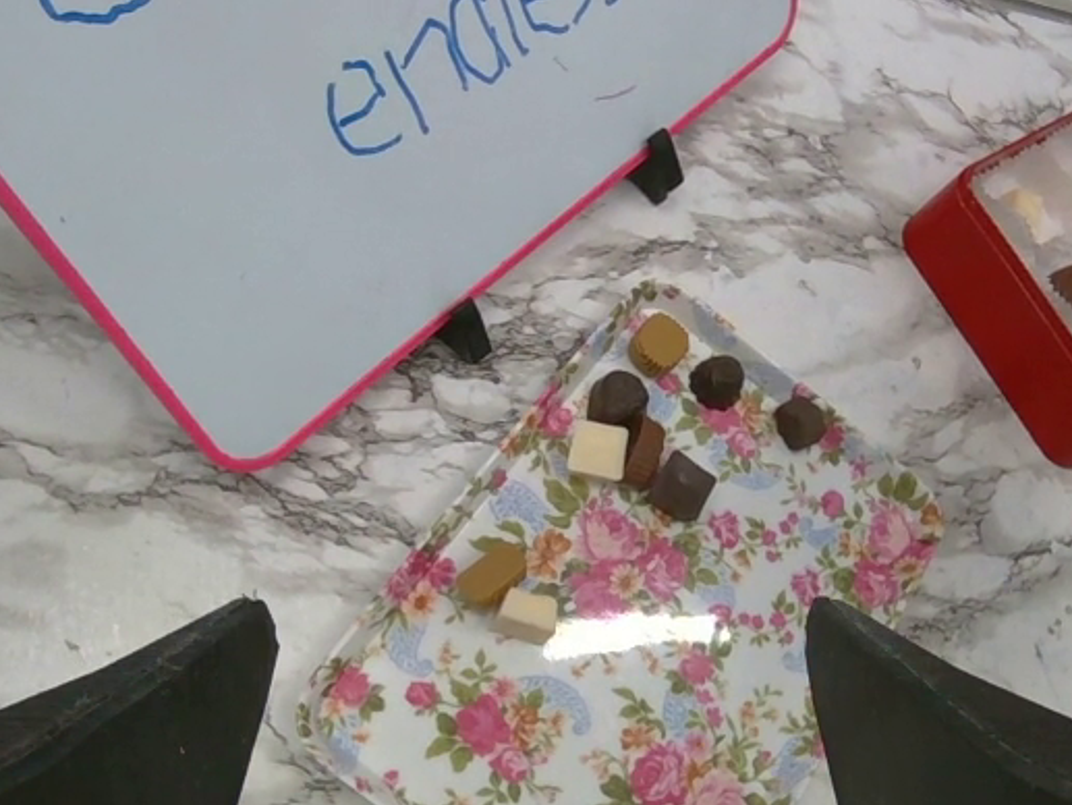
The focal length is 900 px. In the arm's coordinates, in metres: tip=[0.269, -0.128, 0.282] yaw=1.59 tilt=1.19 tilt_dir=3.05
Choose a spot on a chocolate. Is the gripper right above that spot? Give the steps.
Chocolate: pixel (716, 380)
Where the gripper would land: (391, 722)
Gap right in the image ~ 0.153 m
Gap up in the image ~ 0.174 m
Image right, in the arm's axes = (cos(yaw), sin(yaw)) = (cos(1.59), sin(1.59)) = (-0.019, 1.000)
Image up, in the arm's axes = (-sin(yaw), cos(yaw)) = (-1.000, -0.019)
Move = gap right * image right + gap up * image up = 0.153 * (-0.019, 1.000) + 0.174 * (-1.000, -0.019) = (-0.177, 0.150) m
Goal = tip + move = (0.269, -0.128) + (-0.177, 0.150) = (0.092, 0.022) m
Length of the move = sqrt((-0.177)**2 + 0.150**2) = 0.232 m
Lined up (within 0.02 m)? 0.232 >= 0.02, so no
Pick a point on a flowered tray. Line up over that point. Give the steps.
Flowered tray: pixel (594, 762)
Where the gripper would land: (391, 722)
Gap right in the image ~ 0.093 m
Gap up in the image ~ -0.016 m
Image right, in the arm's axes = (cos(yaw), sin(yaw)) = (cos(1.59), sin(1.59)) = (-0.019, 1.000)
Image up, in the arm's axes = (-sin(yaw), cos(yaw)) = (-1.000, -0.019)
Move = gap right * image right + gap up * image up = 0.093 * (-0.019, 1.000) + (-0.016) * (-1.000, -0.019) = (0.014, 0.093) m
Goal = tip + move = (0.269, -0.128) + (0.014, 0.093) = (0.283, -0.035) m
Length of the move = sqrt(0.014**2 + 0.093**2) = 0.094 m
Lined up already (within 0.02 m)? 0.094 >= 0.02, so no
